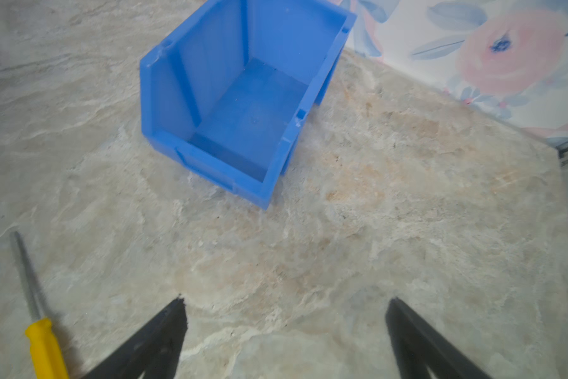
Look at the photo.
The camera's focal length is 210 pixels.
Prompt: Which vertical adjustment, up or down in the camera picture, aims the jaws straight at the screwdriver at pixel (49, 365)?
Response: down

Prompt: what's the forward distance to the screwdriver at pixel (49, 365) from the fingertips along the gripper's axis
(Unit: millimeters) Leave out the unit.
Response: 36

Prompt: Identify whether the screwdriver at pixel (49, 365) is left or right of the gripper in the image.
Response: left

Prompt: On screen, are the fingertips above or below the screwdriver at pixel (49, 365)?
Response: above

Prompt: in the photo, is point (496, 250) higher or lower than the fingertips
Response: higher

